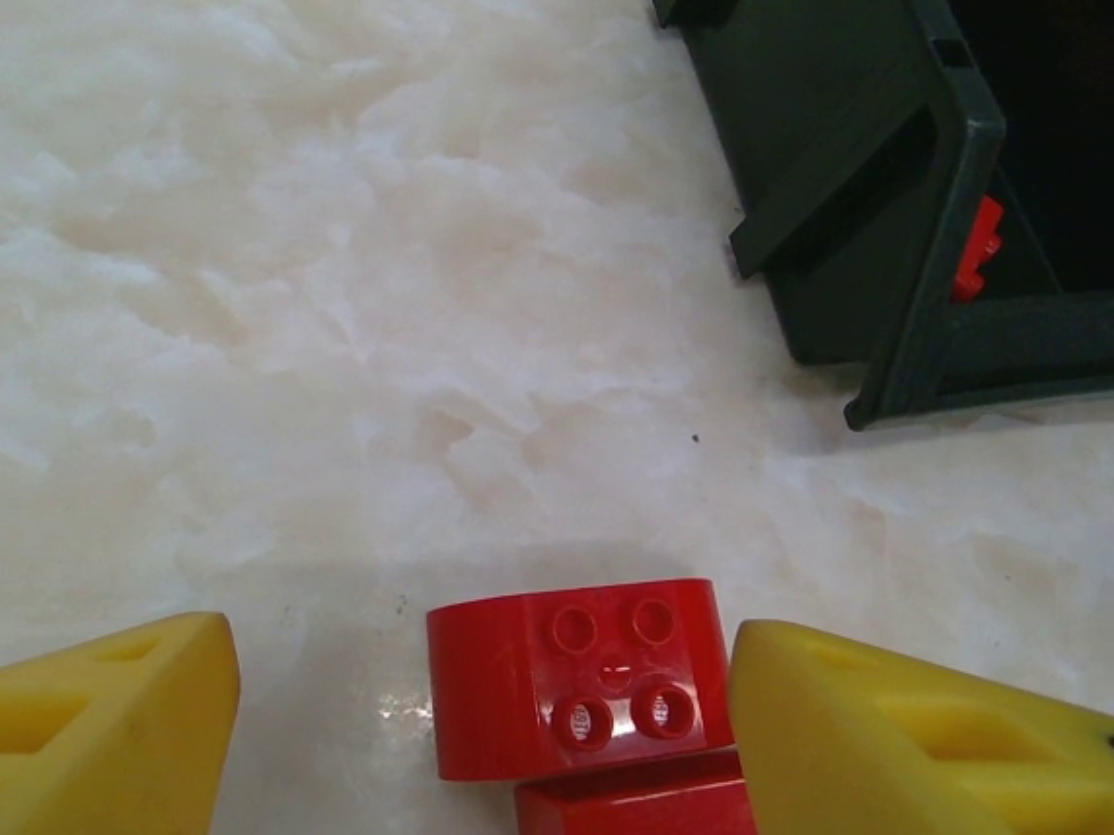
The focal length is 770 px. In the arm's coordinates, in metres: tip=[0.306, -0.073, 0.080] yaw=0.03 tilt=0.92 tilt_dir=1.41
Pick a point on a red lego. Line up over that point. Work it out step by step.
Red lego: at (579, 678)
Where the gripper would land: (402, 687)
Offset right in the picture ≈ 0.030 m
Offset up in the picture ≈ 0.001 m
Picture right, in the arm's axes = (cos(yaw), sin(yaw)) = (cos(0.03), sin(0.03)) = (1.000, 0.030)
Picture up, in the arm's axes = (-sin(yaw), cos(yaw)) = (-0.030, 1.000)
Move = offset right · picture right + offset up · picture up = 0.030 · (1.000, 0.030) + 0.001 · (-0.030, 1.000) = (0.030, 0.002) m
Target = tip + move = (0.306, -0.073) + (0.030, 0.002) = (0.336, -0.071) m
Distance to move = √(0.030² + 0.002²) = 0.030 m
Already lined up (within 0.02 m)? 0.030 ≥ 0.02, so no
